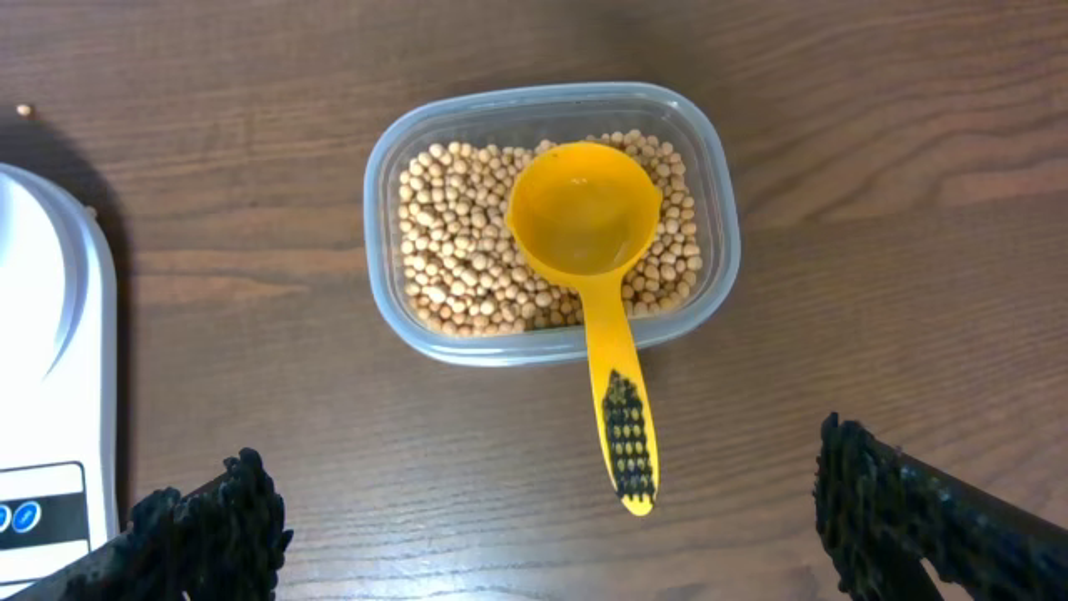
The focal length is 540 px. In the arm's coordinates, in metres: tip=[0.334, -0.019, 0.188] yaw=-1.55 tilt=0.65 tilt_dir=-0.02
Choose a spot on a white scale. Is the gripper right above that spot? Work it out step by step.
White scale: at (57, 267)
Where the gripper would land: (519, 443)
Gap right in the picture ≈ -0.227 m
Gap up in the picture ≈ 0.084 m
Picture right, in the arm's axes = (cos(yaw), sin(yaw)) = (cos(-1.55), sin(-1.55)) = (0.021, -1.000)
Picture up, in the arm's axes = (-sin(yaw), cos(yaw)) = (1.000, 0.021)
Move = gap right * picture right + gap up * picture up = -0.227 * (0.021, -1.000) + 0.084 * (1.000, 0.021) = (0.079, 0.229) m
Goal = tip + move = (0.334, -0.019) + (0.079, 0.229) = (0.413, 0.210) m
Distance to move = sqrt(0.079^2 + 0.229^2) = 0.242 m
Lined up (within 0.02 m)? 0.242 >= 0.02, so no
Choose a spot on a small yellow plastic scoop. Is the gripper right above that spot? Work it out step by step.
Small yellow plastic scoop: at (584, 206)
Where the gripper would land: (519, 443)
Gap right in the picture ≈ 0.029 m
Gap up in the picture ≈ 0.109 m
Picture right, in the arm's axes = (cos(yaw), sin(yaw)) = (cos(-1.55), sin(-1.55)) = (0.021, -1.000)
Picture up, in the arm's axes = (-sin(yaw), cos(yaw)) = (1.000, 0.021)
Move = gap right * picture right + gap up * picture up = 0.029 * (0.021, -1.000) + 0.109 * (1.000, 0.021) = (0.110, -0.027) m
Goal = tip + move = (0.334, -0.019) + (0.110, -0.027) = (0.444, -0.046) m
Distance to move = sqrt(0.110^2 + (-0.027)^2) = 0.113 m
Lined up (within 0.02 m)? 0.113 >= 0.02, so no
